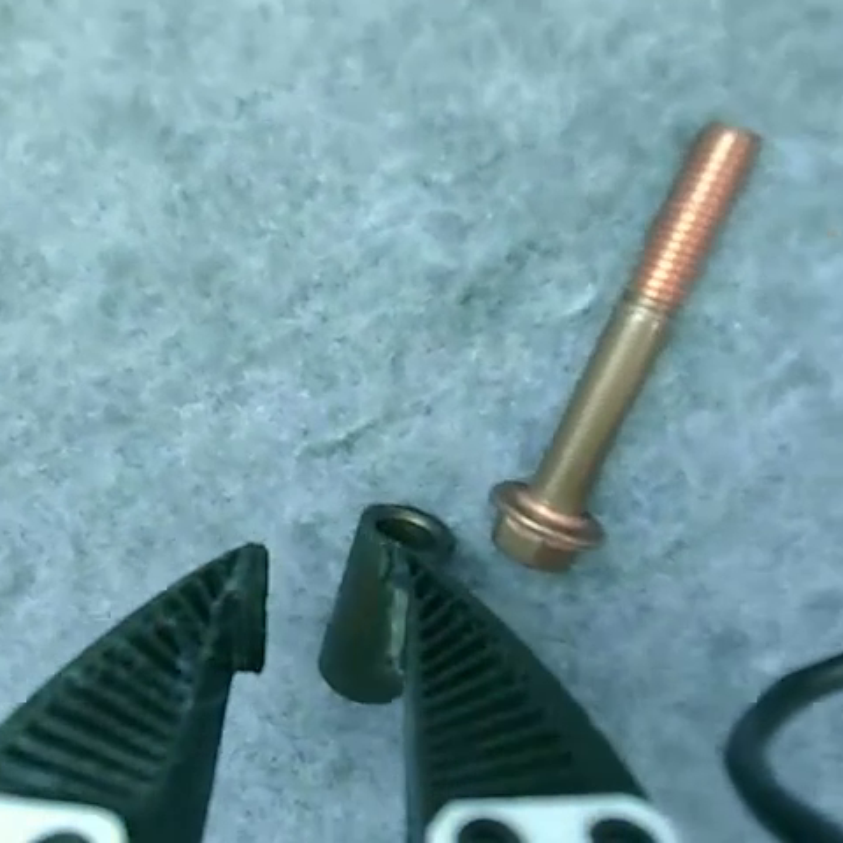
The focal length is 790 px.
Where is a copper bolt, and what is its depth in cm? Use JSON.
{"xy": [543, 522], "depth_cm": 13.0}
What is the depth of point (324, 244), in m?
0.132
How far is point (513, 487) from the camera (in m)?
0.138
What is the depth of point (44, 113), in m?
0.132
